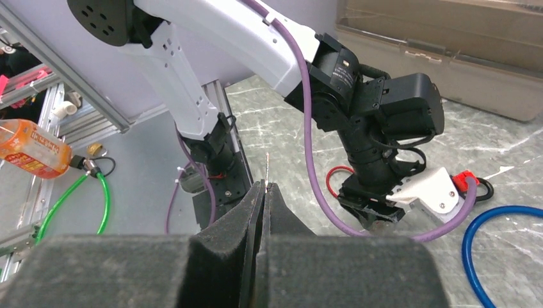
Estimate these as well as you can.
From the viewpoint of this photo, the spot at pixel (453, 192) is 0.299 meters away.
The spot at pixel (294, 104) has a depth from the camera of 0.312 meters.
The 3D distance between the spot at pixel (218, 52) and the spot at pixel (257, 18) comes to 0.504 meters.
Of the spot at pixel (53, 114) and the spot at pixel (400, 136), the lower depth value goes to the spot at pixel (400, 136).
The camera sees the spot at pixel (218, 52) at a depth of 0.737 meters.
